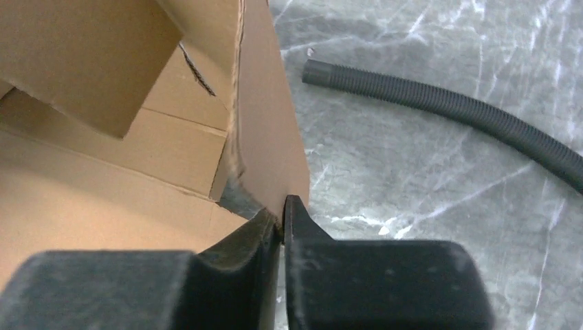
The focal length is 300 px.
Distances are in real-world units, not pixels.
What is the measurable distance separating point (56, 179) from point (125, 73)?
224 millimetres

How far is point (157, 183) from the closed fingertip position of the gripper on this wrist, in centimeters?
15.3

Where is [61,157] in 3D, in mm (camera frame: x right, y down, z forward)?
(-221, -6, 277)

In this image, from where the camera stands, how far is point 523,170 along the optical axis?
0.284 metres

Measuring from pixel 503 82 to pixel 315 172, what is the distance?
0.206 metres

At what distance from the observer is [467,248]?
11.15 inches

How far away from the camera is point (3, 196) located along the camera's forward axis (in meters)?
0.291

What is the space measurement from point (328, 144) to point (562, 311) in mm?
265

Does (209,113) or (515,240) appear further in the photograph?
(515,240)

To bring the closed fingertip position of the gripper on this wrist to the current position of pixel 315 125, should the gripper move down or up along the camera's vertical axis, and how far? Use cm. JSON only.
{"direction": "up", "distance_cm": 5.7}

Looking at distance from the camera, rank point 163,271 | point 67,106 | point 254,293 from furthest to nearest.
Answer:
point 67,106
point 254,293
point 163,271

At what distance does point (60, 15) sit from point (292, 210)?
102 millimetres

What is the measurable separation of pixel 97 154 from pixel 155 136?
5.9 cm

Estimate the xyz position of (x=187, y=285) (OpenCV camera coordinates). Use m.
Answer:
(-0.014, 0.015, 0.038)

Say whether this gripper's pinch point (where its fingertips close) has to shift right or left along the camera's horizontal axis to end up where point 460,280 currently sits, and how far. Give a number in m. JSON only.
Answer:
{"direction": "right", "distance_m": 0.023}

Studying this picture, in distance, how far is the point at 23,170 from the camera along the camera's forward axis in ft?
0.938

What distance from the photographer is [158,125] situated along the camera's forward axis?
0.262 m

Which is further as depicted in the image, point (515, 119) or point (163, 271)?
point (515, 119)

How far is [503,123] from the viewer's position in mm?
267

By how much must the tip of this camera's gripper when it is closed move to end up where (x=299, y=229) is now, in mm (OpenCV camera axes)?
(7, 2, -54)

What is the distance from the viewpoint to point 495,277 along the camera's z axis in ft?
0.916

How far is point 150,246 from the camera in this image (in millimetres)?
258

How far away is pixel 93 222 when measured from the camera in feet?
0.884

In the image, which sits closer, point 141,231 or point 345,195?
point 141,231

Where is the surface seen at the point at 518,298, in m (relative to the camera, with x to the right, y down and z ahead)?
(0.208, 0.127, 0.277)

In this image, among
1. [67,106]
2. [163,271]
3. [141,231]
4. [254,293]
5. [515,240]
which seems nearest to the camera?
[163,271]

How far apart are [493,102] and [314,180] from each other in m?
0.192
